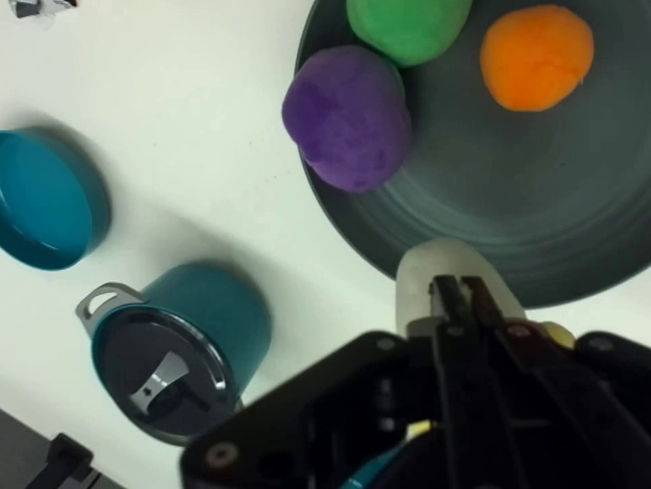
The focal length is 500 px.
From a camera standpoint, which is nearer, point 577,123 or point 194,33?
point 577,123

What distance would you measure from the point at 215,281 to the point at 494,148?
0.22 meters

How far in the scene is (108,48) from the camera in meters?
0.35

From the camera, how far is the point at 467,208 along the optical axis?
1.068 feet

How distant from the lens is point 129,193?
398mm

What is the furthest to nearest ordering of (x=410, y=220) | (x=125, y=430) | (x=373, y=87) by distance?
(x=125, y=430) > (x=410, y=220) > (x=373, y=87)

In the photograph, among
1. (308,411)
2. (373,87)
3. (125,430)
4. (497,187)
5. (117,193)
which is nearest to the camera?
(308,411)

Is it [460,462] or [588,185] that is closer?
[460,462]

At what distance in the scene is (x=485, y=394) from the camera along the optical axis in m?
0.09

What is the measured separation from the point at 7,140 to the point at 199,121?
0.15 m

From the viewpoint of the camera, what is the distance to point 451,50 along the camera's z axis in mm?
290

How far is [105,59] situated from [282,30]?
0.13 meters

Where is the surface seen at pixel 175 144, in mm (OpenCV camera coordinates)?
(-107, -72, 370)

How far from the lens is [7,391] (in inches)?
21.12

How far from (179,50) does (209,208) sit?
11.1cm

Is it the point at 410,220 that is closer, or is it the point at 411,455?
the point at 411,455

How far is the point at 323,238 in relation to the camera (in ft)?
1.21

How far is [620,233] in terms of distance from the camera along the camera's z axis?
0.964 ft

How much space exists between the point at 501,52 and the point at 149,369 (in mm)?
289

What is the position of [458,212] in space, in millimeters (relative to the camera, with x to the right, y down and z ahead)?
(89, -22, 328)

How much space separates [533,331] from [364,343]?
44 mm

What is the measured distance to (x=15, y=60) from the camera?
37.8 centimetres

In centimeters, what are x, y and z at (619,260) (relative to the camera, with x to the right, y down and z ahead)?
(17.9, 1.0, 29.1)
